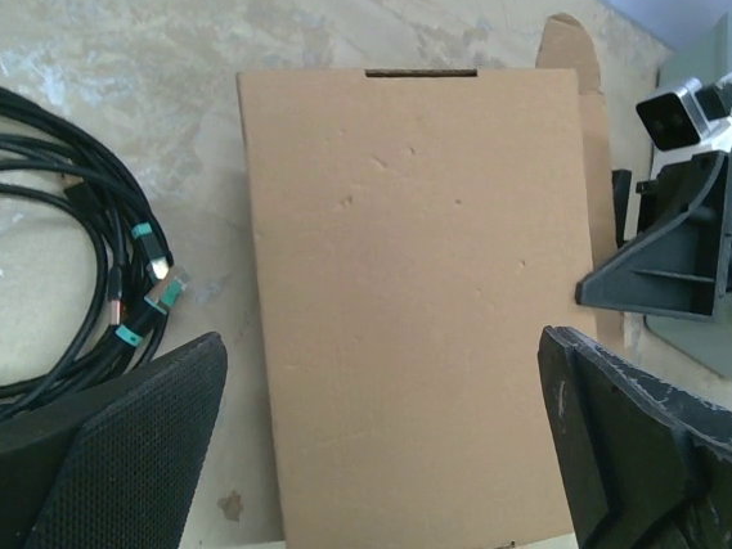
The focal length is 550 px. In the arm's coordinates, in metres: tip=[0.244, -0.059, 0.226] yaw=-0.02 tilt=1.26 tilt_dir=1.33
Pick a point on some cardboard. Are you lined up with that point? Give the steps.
Cardboard: pixel (417, 176)
Spot straight below the gripper: (192, 394)
Offset right in the image ~ 0.062 m
Offset up in the image ~ 0.100 m
Image right, in the arm's axes = (cos(yaw), sin(yaw)) = (cos(-0.02), sin(-0.02)) = (1.000, -0.020)
Image up, in the arm's axes = (-sin(yaw), cos(yaw)) = (0.020, 1.000)
Move = offset right * image right + offset up * image up = 0.062 * (1.000, -0.020) + 0.100 * (0.020, 1.000) = (0.064, 0.099) m
Goal = tip + move = (0.244, -0.059) + (0.064, 0.099) = (0.308, 0.040) m
Length of the move = sqrt(0.064**2 + 0.099**2) = 0.118 m
Lined up (within 0.02 m)? 0.118 >= 0.02, so no
